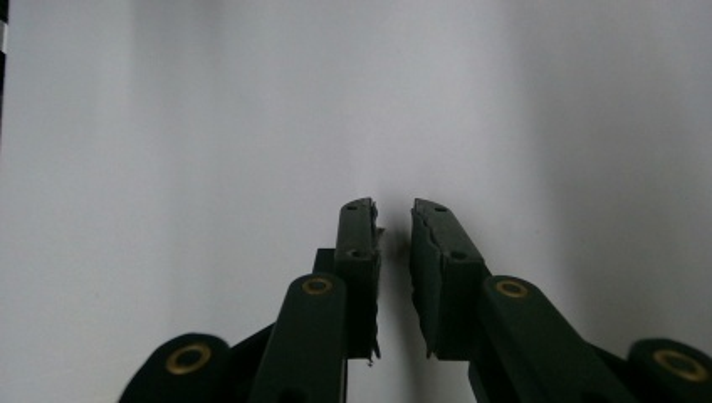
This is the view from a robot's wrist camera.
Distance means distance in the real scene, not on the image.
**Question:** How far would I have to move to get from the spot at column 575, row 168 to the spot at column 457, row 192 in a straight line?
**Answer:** Approximately 1.4 inches

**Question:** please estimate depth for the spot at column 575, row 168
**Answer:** Approximately 4.4 inches

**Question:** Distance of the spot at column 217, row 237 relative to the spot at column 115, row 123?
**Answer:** Approximately 2.7 inches

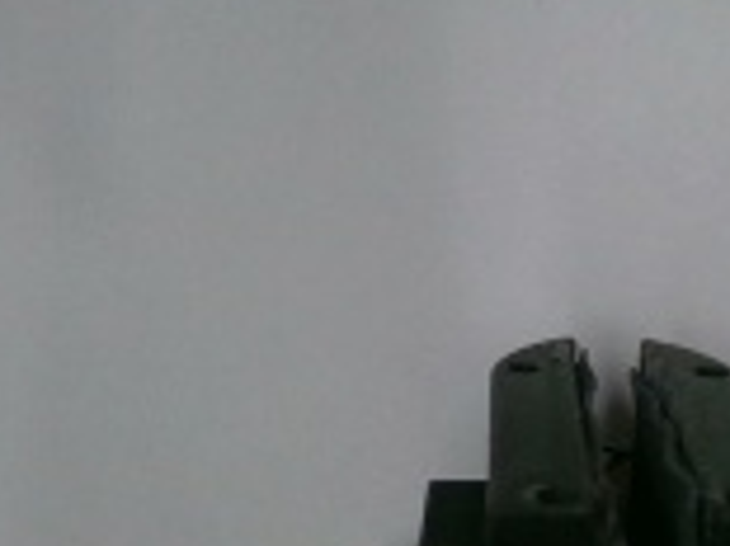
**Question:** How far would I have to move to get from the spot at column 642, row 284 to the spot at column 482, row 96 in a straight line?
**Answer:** Approximately 1.2 inches

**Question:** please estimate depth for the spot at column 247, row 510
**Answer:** Approximately 4.8 inches

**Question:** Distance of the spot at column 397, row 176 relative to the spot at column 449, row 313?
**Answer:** Approximately 0.7 inches

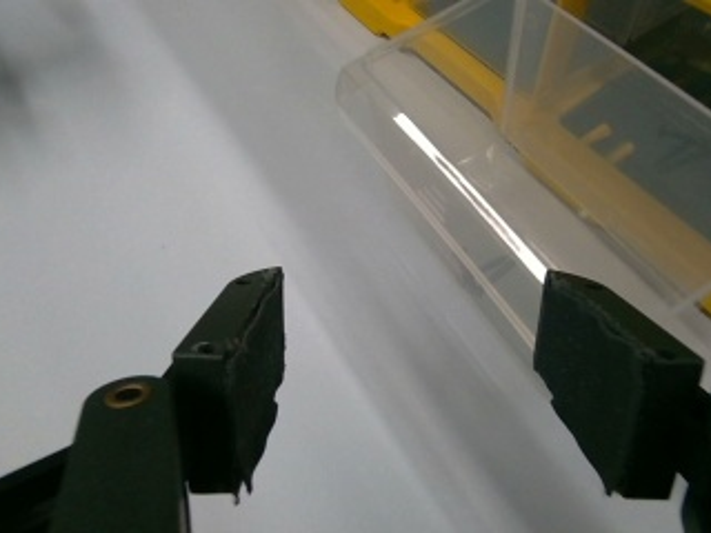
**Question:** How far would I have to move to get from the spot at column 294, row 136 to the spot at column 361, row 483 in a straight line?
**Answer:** Approximately 7.6 inches

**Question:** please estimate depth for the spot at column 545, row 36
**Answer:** Approximately 6.9 inches

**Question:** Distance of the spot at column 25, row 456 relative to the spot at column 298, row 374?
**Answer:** Approximately 5.2 inches

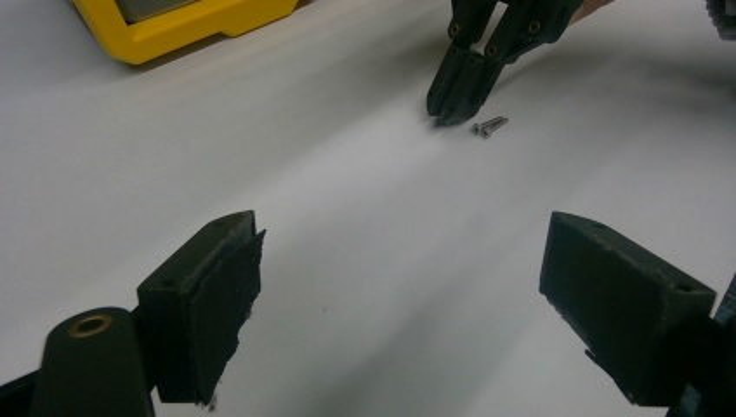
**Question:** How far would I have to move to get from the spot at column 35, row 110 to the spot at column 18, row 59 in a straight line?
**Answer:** Approximately 2.2 inches

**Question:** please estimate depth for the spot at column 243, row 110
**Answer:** Approximately 9.3 inches

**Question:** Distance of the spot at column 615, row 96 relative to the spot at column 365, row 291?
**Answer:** Approximately 8.8 inches

